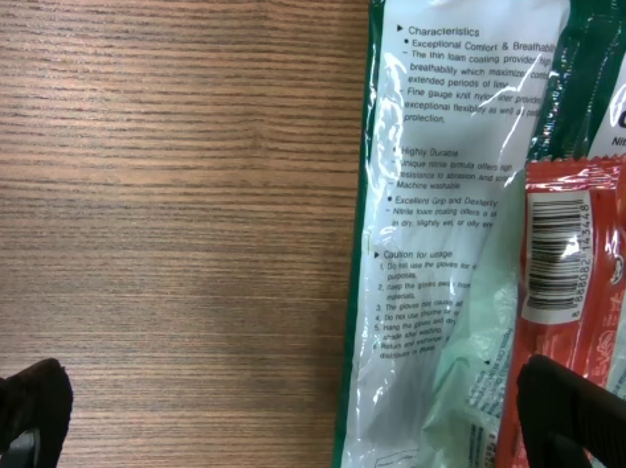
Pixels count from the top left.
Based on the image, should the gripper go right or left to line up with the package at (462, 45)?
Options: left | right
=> right
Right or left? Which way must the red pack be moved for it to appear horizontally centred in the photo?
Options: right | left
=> left
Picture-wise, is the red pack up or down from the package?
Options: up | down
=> down
